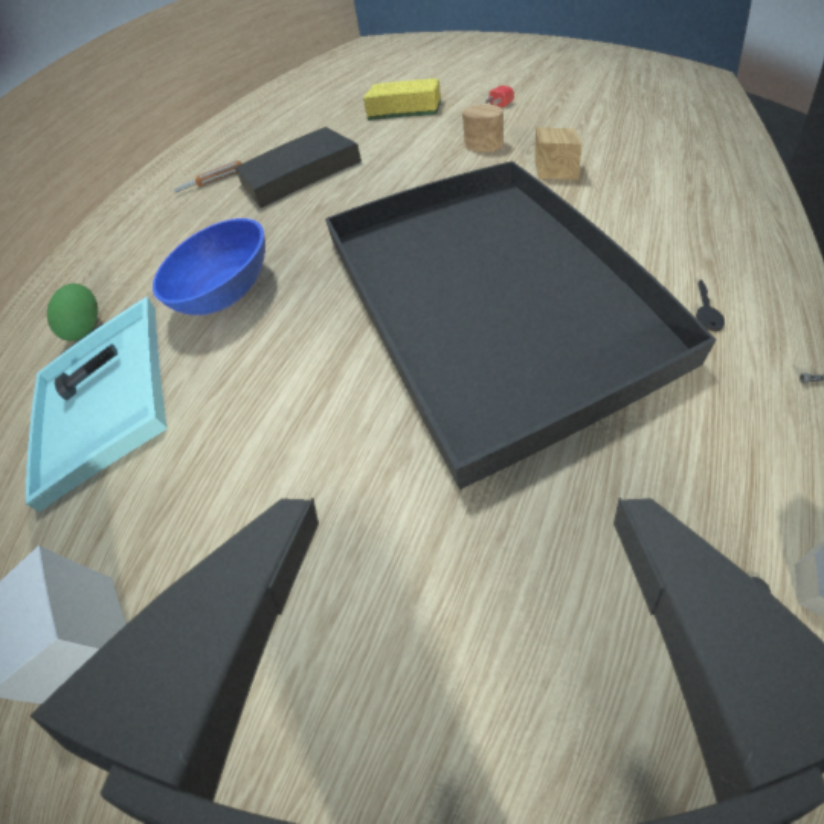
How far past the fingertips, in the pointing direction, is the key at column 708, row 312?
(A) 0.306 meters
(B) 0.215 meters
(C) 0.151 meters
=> B
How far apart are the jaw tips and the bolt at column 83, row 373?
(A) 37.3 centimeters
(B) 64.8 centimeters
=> A
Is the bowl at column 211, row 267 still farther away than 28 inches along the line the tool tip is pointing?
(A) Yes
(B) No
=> B
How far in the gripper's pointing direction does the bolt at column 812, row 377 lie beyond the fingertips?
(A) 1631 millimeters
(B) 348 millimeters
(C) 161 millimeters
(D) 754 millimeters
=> C
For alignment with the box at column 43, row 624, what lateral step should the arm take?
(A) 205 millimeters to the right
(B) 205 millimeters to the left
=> B
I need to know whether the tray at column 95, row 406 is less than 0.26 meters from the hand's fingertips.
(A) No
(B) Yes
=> A
